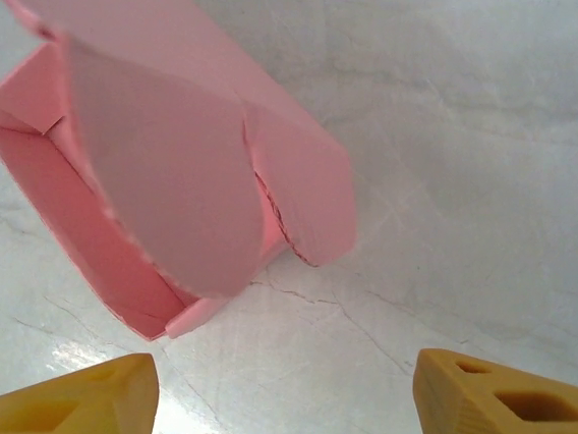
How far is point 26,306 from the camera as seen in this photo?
0.217 m

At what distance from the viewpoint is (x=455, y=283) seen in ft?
0.631

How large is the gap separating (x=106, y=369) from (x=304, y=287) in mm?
128

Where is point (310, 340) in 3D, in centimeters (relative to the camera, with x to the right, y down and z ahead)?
(1.1, 6.1, 19.6)

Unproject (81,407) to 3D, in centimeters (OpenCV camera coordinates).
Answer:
(-3.5, 3.2, 6.6)

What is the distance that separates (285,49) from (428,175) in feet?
0.344

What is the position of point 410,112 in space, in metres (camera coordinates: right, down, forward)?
(0.063, -0.054, 0.209)

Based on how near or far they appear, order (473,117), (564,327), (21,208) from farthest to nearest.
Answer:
(21,208), (473,117), (564,327)

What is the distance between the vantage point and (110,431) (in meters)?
0.069

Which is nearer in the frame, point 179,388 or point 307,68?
point 179,388

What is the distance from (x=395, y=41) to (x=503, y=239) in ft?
0.385

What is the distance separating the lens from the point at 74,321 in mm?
212

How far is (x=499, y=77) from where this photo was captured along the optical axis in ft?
0.678

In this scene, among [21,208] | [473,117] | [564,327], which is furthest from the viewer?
[21,208]

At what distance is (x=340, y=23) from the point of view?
0.223m

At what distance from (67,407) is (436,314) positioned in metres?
0.165

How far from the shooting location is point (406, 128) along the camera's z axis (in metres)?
0.208

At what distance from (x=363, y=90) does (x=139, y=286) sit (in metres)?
0.154

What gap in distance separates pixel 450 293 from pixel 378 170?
7.0 cm

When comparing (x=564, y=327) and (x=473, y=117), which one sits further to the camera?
(x=473, y=117)

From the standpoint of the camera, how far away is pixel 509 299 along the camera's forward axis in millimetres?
188

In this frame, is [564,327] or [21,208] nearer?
[564,327]

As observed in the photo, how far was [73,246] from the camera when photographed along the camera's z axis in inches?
7.34
